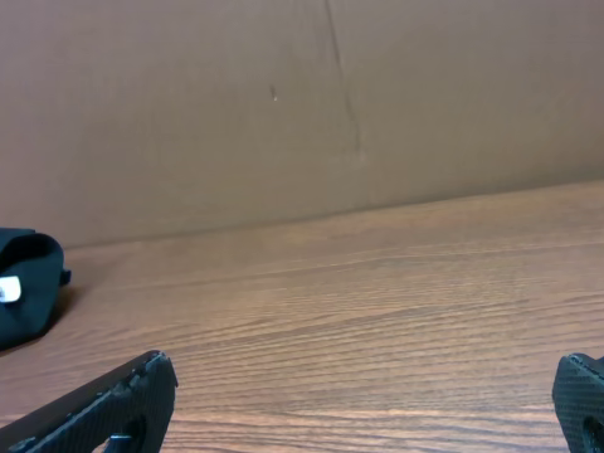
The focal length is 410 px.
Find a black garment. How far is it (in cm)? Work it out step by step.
Position in the image: (8, 252)
Endpoints: (16, 229), (16, 344)
Apparent size = 344 - 229 = 115 px
Physical size: about 15.0 cm
Distance = focal length * physical size / apparent size = 410 * 15.0 / 115 = 53.5 cm
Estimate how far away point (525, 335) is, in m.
0.35
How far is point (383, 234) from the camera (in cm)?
57.1
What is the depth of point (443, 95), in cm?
55.8
